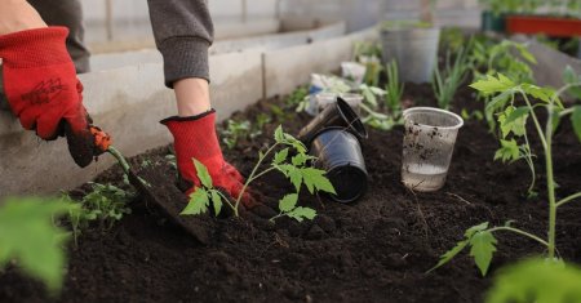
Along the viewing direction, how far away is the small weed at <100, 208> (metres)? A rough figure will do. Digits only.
1.1

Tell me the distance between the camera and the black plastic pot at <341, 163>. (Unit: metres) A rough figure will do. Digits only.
1.2

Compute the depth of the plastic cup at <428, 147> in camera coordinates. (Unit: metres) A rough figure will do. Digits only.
1.3

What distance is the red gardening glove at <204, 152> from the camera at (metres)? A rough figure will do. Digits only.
1.2

